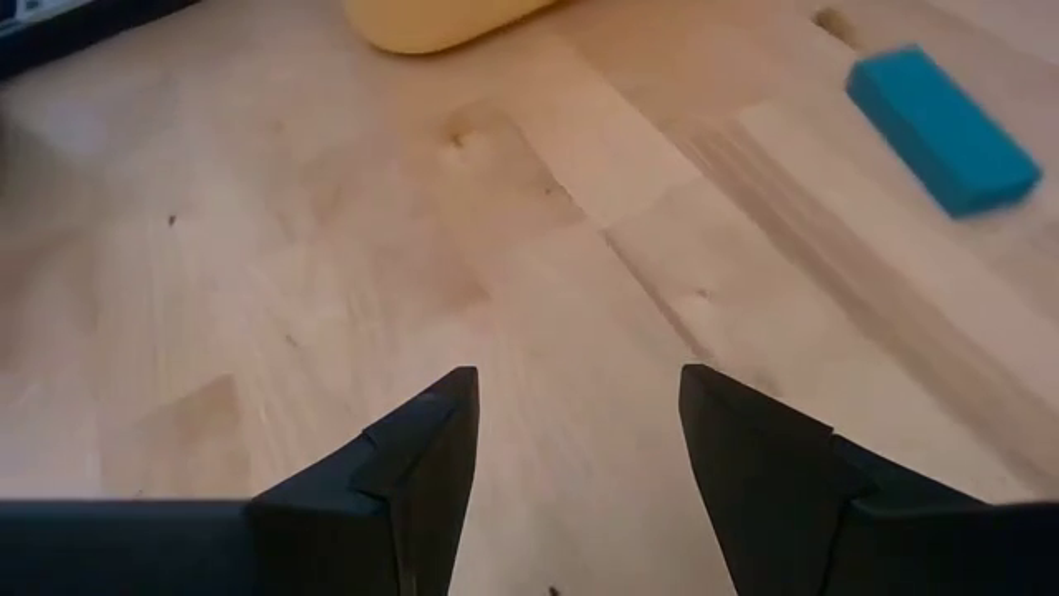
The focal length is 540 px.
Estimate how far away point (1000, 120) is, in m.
0.194
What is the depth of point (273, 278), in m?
0.208
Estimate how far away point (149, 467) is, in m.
0.174
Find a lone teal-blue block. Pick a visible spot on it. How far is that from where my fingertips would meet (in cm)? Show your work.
Where the fingertips would meet: pixel (583, 398), depth ~ 11.0 cm
Lone teal-blue block: pixel (943, 128), depth ~ 17.9 cm
Ahead = object depth - fingertip depth = 17.9 - 11.0 = 6.9 cm
Right of the fingertips ~ 12.8 cm
Down from the fingertips ~ -7.8 cm
Total distance = sqrt(ahead**2 + right**2 + down**2) = sqrt(6.9**2 + 12.8**2 + (-7.8)**2) = 16.5 cm
